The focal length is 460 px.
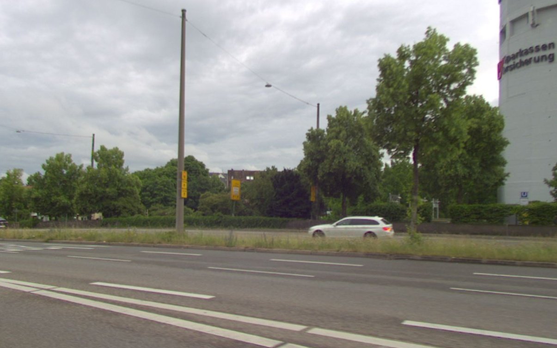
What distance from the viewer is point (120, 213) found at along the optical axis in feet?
166

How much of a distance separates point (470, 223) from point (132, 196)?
35.3 meters

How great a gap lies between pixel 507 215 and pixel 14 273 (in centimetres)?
3522

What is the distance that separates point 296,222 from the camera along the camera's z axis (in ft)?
135

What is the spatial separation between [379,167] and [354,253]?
26.5 m

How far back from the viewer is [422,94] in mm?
17793

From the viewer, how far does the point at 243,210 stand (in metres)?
48.5

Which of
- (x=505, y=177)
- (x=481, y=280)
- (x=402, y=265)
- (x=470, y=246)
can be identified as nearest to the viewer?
(x=481, y=280)

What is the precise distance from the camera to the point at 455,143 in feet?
59.4

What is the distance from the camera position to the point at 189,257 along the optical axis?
636 inches

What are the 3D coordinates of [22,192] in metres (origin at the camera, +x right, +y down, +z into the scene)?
(-36.37, 2.51, 62.53)

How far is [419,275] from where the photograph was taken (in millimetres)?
11509

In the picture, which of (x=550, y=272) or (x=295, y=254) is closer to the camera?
(x=550, y=272)

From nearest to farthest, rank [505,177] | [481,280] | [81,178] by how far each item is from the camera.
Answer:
[481,280]
[505,177]
[81,178]

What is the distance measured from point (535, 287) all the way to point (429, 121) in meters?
9.06

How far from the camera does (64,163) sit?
2340 inches

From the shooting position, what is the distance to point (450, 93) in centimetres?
1909

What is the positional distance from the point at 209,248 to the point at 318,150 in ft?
75.7

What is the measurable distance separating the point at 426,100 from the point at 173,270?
11527 mm

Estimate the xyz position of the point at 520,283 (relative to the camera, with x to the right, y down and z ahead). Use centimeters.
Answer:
(513, 227, 1024)

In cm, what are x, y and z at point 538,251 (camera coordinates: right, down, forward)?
(884, 260, 1656)

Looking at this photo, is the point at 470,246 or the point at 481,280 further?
the point at 470,246
